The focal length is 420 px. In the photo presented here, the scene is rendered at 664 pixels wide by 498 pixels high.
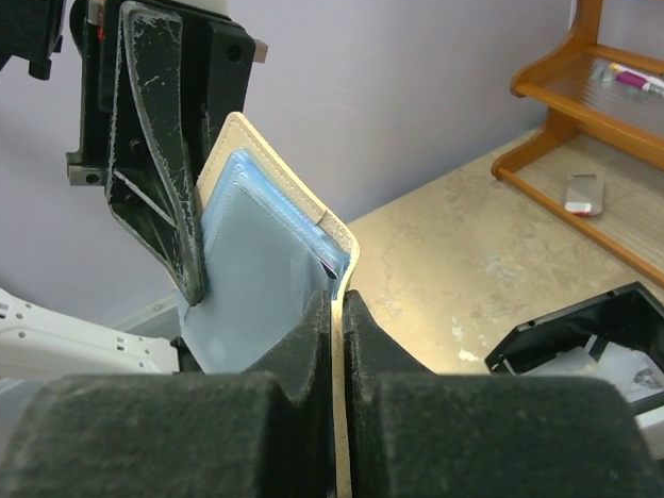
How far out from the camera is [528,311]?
1.763 ft

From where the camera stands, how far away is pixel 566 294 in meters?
0.536

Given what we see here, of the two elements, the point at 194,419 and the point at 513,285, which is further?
the point at 513,285

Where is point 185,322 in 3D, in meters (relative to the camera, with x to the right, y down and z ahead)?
(-0.070, 0.035, 0.199)

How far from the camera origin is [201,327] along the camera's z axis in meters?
0.191

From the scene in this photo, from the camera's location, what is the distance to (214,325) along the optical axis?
0.185m

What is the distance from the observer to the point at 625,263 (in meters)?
0.536

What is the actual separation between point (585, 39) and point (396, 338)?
51.1 centimetres

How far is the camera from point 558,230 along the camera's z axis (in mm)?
605

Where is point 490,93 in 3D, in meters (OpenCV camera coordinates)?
(0.277, -0.273, 0.726)

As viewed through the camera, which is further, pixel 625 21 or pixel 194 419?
pixel 625 21

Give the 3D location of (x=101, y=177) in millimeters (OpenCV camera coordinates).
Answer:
(-116, -36, 212)

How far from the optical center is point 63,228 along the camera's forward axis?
625 millimetres

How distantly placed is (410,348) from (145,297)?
0.486 m

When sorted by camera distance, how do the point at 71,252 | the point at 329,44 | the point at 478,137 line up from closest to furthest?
the point at 329,44 → the point at 71,252 → the point at 478,137

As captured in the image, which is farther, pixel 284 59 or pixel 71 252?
pixel 71 252

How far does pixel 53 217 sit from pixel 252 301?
1.912 ft

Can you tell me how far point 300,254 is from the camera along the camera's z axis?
15.4cm

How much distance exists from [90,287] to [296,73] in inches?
19.16

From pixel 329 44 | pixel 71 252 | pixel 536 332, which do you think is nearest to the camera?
pixel 536 332

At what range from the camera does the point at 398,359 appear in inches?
3.35

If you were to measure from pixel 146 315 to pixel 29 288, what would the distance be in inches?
7.14

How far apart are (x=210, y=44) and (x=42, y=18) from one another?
9.5cm
